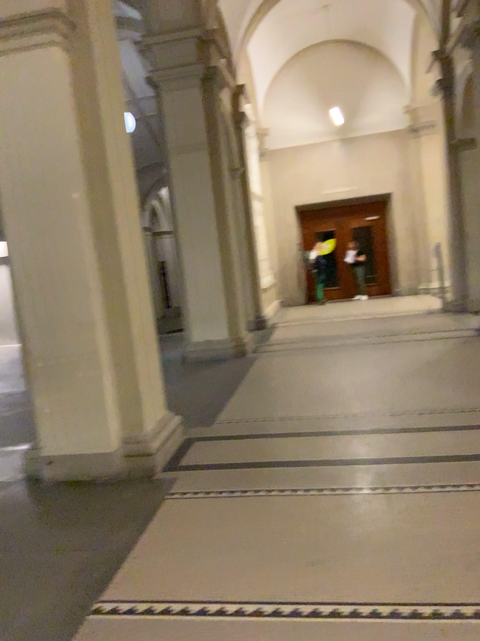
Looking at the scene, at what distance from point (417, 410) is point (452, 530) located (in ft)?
6.34

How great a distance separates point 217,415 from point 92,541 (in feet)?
6.82

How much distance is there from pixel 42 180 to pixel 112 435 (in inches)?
73.4

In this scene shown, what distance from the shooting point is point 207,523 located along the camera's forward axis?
3.06 m

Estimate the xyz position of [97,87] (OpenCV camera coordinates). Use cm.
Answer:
(-101, -163, 379)

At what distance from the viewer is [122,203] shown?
399 cm

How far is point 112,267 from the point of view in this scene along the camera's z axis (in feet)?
13.0

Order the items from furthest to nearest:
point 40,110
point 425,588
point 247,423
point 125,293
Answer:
point 247,423 → point 125,293 → point 40,110 → point 425,588

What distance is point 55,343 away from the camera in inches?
150

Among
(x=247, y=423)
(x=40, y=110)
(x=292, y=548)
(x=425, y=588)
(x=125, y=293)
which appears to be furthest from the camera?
(x=247, y=423)

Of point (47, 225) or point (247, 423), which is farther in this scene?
point (247, 423)

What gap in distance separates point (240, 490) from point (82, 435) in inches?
50.0

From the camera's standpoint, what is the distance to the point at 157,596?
7.97 feet

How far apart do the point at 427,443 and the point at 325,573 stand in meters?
1.75

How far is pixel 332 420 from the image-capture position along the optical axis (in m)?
4.57

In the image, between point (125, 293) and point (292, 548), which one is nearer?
point (292, 548)

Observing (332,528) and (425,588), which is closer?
(425,588)

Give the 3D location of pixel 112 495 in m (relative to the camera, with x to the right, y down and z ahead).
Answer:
(-0.87, 1.20, 3.62)

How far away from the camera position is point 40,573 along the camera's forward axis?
109 inches

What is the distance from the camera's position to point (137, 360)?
13.6 feet

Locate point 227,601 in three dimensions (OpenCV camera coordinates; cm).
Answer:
(-6, 123, 235)

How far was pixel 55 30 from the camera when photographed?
3.54m

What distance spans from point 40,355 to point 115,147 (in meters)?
1.59
